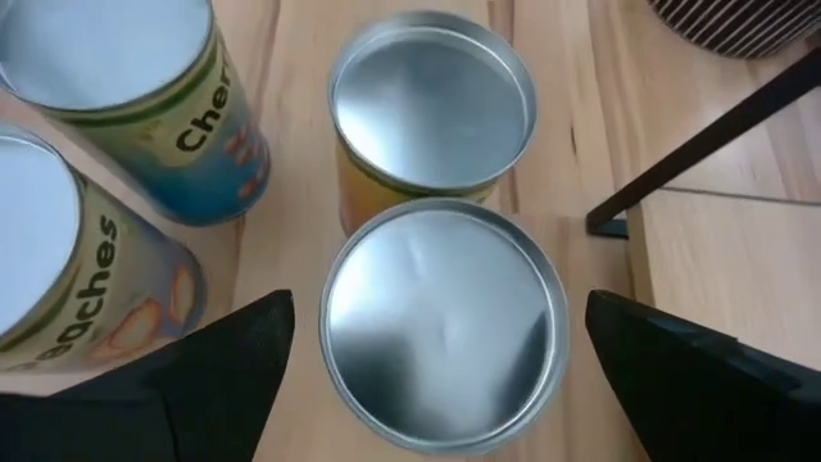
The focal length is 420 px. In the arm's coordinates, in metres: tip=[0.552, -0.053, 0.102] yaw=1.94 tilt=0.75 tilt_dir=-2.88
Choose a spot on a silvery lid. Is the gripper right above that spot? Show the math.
Silvery lid: pixel (443, 318)
Going straight down, the gripper lands at: (448, 305)
Offset right in the image ≈ -0.001 m
Offset up in the image ≈ -0.004 m
Image right, in the arm's axes = (cos(yaw), sin(yaw)) = (cos(1.94), sin(1.94)) = (-0.361, 0.933)
Image up, in the arm's axes = (-sin(yaw), cos(yaw)) = (-0.933, -0.361)
Move = offset right · image right + offset up · image up = -0.001 · (-0.361, 0.933) + (-0.004) · (-0.933, -0.361) = (0.004, 0.001) m
New position = tip + move = (0.552, -0.053) + (0.004, 0.001) = (0.556, -0.052) m
Length of the move = √(0.004² + 0.001²) = 0.004 m
Lined up (within 0.02 m)? 0.004 < 0.02, so yes
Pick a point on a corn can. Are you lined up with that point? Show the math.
Corn can: pixel (431, 94)
Going straight down, the gripper lands at: (448, 305)
Offset right in the image ≈ -0.004 m
Offset up in the image ≈ 0.068 m
Image right, in the arm's axes = (cos(yaw), sin(yaw)) = (cos(1.94), sin(1.94)) = (-0.361, 0.933)
Image up, in the arm's axes = (-sin(yaw), cos(yaw)) = (-0.933, -0.361)
Move = offset right · image right + offset up · image up = -0.004 · (-0.361, 0.933) + 0.068 · (-0.933, -0.361) = (-0.062, -0.028) m
New position = tip + move = (0.552, -0.053) + (-0.062, -0.028) = (0.490, -0.081) m
Length of the move = √((-0.062)² + (-0.028)²) = 0.068 m
Lined up (within 0.02 m)? 0.068 ≥ 0.02, so no
